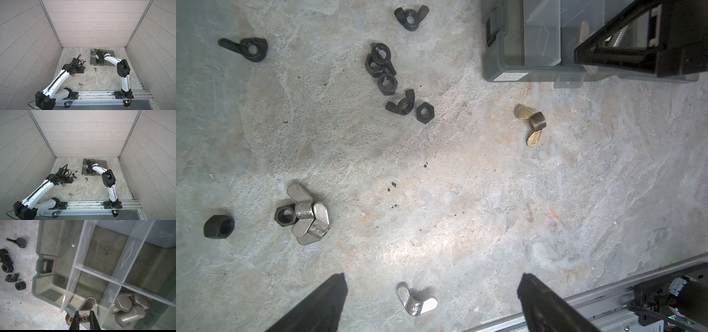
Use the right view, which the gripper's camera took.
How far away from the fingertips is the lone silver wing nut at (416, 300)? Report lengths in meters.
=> Something like 0.191 m.
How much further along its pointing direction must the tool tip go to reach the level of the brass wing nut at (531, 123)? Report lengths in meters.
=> Approx. 0.205 m.
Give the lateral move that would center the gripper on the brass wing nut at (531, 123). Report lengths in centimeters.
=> 14.3 cm to the right or so.
